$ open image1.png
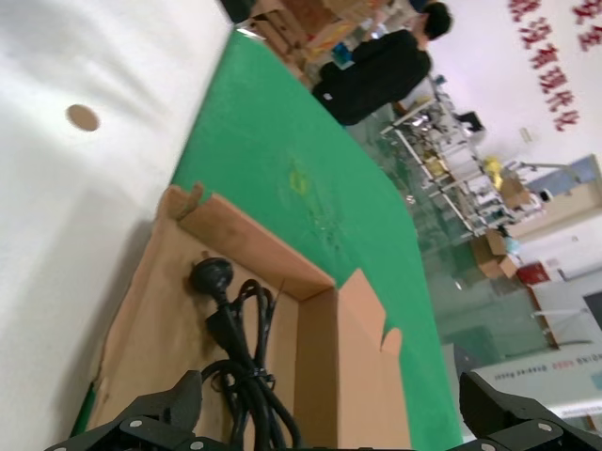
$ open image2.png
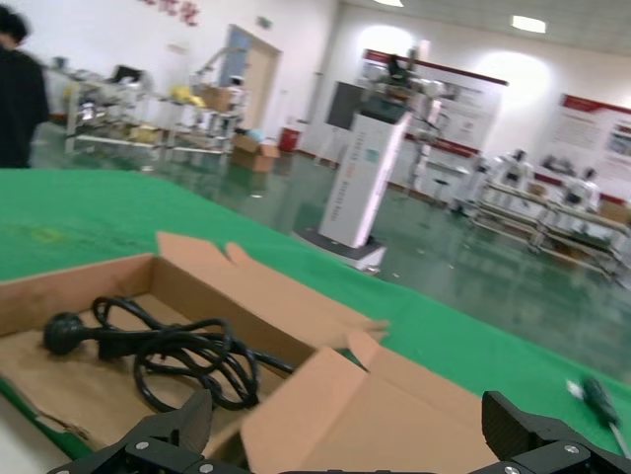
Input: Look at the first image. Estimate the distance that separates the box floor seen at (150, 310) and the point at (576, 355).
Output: 231.6 cm
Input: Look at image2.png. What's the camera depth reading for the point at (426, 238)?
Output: 444.9 cm
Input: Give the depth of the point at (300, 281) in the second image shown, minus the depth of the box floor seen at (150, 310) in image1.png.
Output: 37.5 cm
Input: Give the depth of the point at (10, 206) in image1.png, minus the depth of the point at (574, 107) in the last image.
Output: -521.7 cm
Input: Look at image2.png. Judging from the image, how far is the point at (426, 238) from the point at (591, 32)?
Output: 380.8 cm
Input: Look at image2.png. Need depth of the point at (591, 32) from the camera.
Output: 519.4 cm
